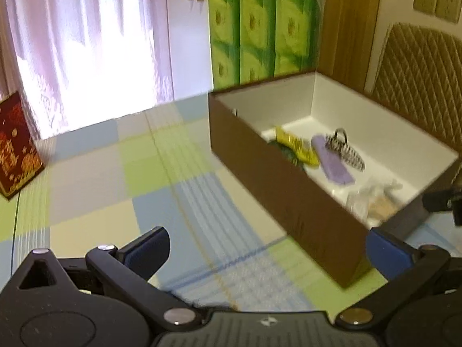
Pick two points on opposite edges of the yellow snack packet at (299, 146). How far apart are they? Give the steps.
Physical size ≈ 9.4 cm
Edge pixels: (275, 126), (319, 163)
Size in the image = √((319 - 275)² + (163 - 126)²) = 57 px
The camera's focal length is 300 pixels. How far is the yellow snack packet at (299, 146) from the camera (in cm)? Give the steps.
Depth = focal length · physical size / size in the image = 300 · 9.4 / 57 = 49.5 cm
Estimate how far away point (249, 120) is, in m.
0.52
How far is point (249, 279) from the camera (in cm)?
32.2
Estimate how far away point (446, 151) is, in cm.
39.1
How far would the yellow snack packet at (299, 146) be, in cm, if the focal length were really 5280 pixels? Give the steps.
Depth = focal length · physical size / size in the image = 5280 · 9.4 / 57 = 870.7 cm
